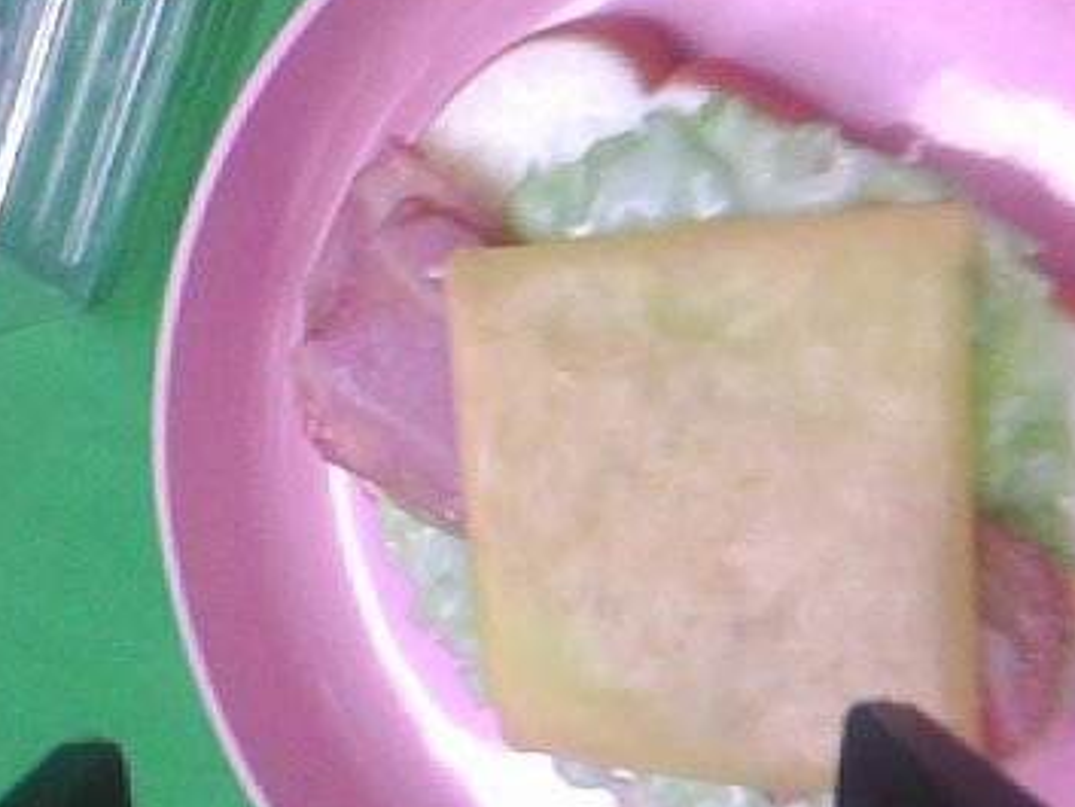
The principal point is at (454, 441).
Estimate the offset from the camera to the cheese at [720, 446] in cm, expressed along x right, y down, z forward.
(4.0, 0.1, 23.0)
